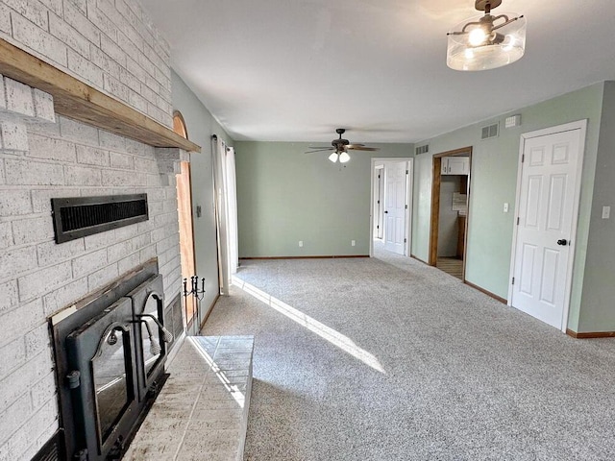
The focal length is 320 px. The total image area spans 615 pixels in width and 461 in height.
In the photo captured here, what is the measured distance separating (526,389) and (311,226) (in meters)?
4.62

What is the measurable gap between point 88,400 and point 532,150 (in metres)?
4.31

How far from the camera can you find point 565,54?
2197mm

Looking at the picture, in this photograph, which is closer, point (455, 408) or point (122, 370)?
point (122, 370)

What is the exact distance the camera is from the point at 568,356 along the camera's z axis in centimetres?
271

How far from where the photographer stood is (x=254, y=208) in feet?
20.7

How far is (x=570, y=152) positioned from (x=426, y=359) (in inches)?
96.1

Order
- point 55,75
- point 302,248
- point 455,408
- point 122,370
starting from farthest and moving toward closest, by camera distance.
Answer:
point 302,248, point 455,408, point 122,370, point 55,75

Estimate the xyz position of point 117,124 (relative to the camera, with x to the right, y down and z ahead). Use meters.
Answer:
(-0.72, -0.40, 1.20)

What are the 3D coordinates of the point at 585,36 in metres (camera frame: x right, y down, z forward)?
(1.70, -1.19, 1.93)

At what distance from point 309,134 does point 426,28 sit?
373 cm

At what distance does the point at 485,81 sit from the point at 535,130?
1.21 m

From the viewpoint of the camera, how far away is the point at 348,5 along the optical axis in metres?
1.60

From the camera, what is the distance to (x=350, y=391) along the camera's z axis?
7.42ft

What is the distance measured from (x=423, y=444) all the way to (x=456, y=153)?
4.45 meters

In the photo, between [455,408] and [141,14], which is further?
[455,408]

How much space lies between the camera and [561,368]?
2539 mm

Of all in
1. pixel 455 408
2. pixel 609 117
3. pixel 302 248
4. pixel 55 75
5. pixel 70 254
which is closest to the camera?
pixel 55 75

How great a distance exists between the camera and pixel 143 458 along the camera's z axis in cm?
130

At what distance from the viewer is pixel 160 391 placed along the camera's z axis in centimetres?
174

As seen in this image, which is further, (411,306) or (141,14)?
(411,306)

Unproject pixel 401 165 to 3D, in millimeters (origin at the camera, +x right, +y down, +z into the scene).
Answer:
(2033, -1407, 6875)

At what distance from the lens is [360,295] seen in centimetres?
431
